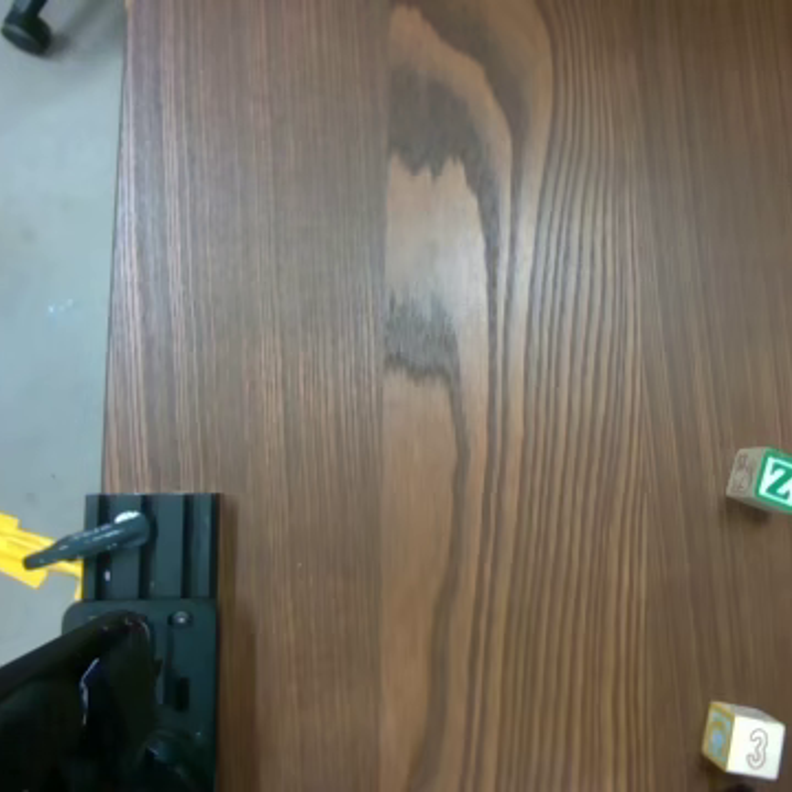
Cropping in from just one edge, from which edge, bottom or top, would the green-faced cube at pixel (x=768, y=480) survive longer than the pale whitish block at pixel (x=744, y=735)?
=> Bottom.
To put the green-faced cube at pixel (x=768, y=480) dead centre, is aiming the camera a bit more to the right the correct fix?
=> Yes.
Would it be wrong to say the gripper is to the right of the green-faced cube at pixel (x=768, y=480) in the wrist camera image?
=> Yes.
